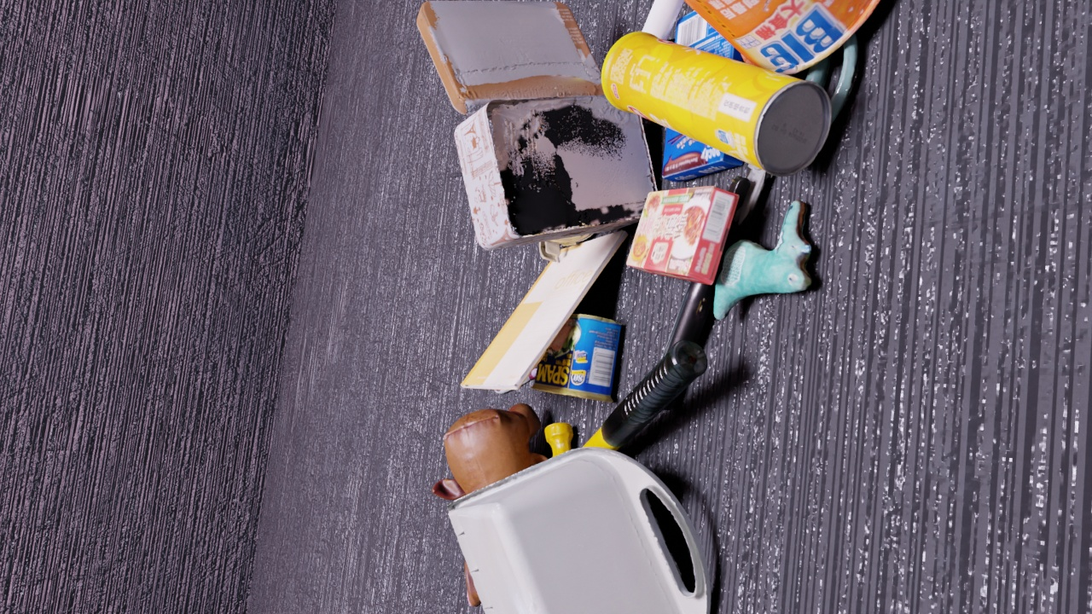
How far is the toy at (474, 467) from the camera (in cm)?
85.9
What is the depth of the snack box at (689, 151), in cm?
70.9
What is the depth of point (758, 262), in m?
0.594
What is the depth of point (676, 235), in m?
0.673
